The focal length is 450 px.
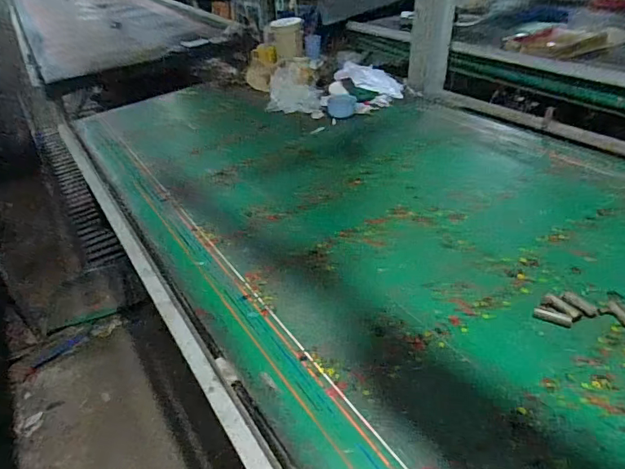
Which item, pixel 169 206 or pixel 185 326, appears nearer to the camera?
pixel 185 326

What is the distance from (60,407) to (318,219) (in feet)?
4.32

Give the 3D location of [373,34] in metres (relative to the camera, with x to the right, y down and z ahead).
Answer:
(0.343, -1.134, 2.594)

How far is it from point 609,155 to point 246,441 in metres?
1.23

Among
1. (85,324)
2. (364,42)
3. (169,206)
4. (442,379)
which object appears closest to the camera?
(442,379)

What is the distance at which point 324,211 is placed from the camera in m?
1.16

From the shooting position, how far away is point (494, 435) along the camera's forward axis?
26.55 inches

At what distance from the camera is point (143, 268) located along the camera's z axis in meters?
1.00

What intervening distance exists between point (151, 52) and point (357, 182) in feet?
5.64

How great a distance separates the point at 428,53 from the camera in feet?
5.84

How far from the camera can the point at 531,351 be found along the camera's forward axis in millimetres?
788

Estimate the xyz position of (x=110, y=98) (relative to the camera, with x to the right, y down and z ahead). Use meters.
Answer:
(-1.080, -0.725, 2.332)

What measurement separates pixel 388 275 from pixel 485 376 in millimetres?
276

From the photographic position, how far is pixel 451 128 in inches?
59.74

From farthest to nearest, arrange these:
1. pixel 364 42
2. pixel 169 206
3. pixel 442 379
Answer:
1. pixel 364 42
2. pixel 169 206
3. pixel 442 379

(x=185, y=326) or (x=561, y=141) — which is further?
(x=561, y=141)

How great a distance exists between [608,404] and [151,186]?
1166mm

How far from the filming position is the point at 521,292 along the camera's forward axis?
893mm

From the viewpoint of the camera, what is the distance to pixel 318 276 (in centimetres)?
96.2

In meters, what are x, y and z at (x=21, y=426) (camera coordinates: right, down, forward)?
(-1.071, 0.707, 1.580)

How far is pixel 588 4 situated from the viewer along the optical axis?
2.27 m

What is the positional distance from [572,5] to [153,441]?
2.69 metres

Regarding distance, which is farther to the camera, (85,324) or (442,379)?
(85,324)
